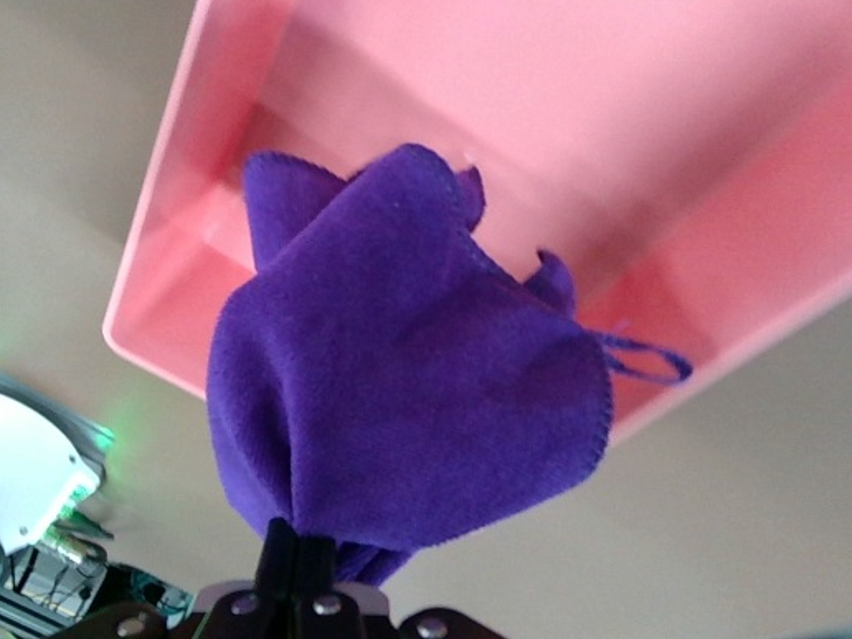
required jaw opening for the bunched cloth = 9.9 cm
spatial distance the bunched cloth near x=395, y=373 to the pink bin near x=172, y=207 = 20.1 cm
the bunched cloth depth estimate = 15.2 cm
